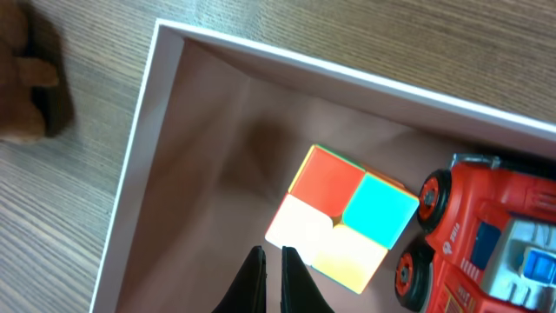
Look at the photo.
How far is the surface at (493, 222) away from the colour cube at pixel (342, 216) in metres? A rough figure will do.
0.06 meters
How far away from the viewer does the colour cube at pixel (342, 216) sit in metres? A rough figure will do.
0.12 meters
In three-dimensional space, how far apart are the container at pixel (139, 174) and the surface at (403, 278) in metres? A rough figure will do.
0.14 meters
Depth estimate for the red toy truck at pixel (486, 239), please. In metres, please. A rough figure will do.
0.11 meters
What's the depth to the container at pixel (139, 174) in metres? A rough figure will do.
0.10 meters
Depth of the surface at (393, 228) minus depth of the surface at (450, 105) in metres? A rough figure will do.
0.04 meters
